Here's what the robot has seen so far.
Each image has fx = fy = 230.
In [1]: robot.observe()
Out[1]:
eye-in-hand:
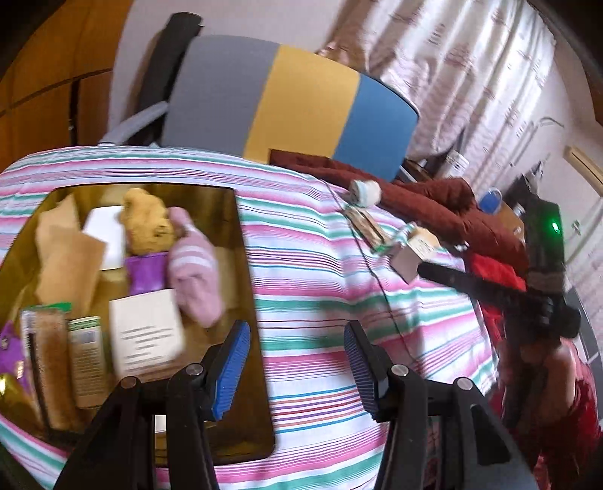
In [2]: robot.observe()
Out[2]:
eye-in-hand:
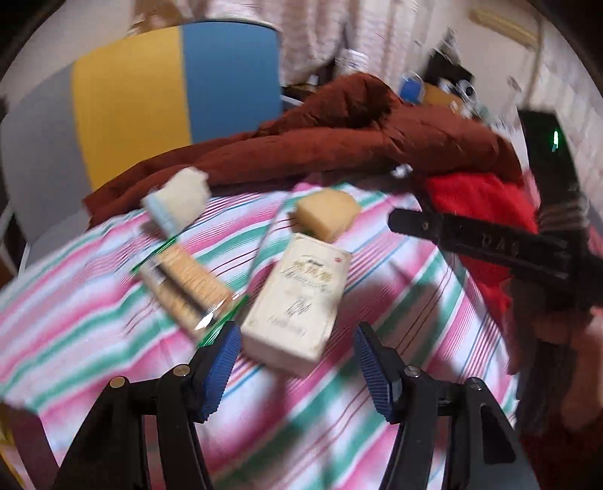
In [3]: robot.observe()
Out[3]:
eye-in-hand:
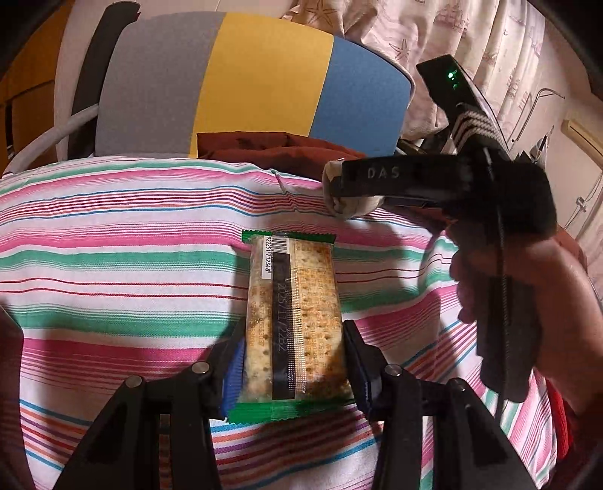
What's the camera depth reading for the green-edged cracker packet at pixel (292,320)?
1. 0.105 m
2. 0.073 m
1
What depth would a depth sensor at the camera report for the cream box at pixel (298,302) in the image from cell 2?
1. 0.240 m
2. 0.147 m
2
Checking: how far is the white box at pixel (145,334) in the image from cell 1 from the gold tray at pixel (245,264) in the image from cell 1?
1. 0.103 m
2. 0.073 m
1
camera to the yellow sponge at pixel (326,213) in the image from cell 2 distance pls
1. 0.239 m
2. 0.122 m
1
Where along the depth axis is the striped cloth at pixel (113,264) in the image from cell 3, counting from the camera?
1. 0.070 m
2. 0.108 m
2
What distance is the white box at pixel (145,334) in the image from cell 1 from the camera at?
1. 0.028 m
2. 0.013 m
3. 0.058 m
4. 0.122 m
4
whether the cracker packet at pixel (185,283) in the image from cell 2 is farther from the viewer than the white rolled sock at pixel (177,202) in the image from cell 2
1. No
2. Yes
1
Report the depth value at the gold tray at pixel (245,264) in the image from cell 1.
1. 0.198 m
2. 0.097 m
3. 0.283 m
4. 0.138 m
1
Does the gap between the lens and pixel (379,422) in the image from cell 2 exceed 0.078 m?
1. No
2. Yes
2
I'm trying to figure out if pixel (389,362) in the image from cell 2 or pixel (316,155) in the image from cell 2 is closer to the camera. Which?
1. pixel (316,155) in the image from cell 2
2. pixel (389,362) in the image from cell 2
2
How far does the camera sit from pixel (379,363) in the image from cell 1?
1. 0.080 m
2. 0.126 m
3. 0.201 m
1
